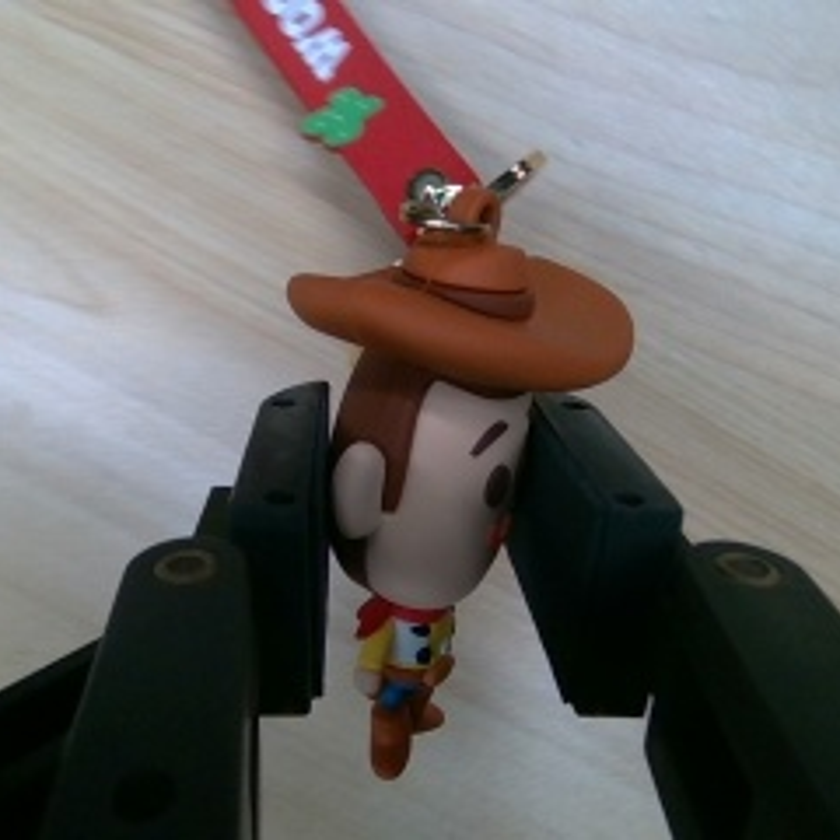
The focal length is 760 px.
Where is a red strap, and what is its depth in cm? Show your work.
Pixel: (372, 124)
Opposite edges: (306, 132), (389, 67)
Size in pixels = √((389 − 306)² + (132 − 67)²) = 105 px
Actual size ≈ 1.8 cm
Distance from the camera = focal length × actual size / size in pixels = 760 × 1.8 / 105 = 13.0 cm
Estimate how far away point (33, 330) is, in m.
0.164
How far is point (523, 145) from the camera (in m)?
0.152
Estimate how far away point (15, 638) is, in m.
0.173
